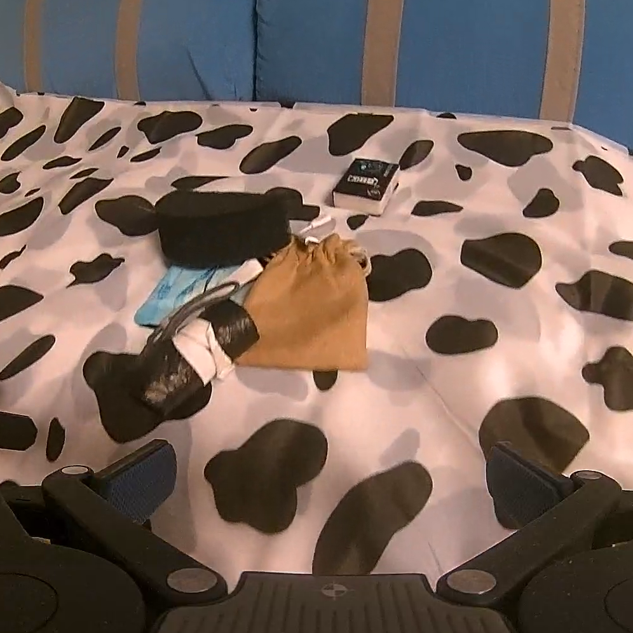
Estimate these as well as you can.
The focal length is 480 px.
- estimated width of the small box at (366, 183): 5.5 centimetres
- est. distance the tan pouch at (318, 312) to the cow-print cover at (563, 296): 19.2 centimetres
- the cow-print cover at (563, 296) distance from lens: 34.5 centimetres
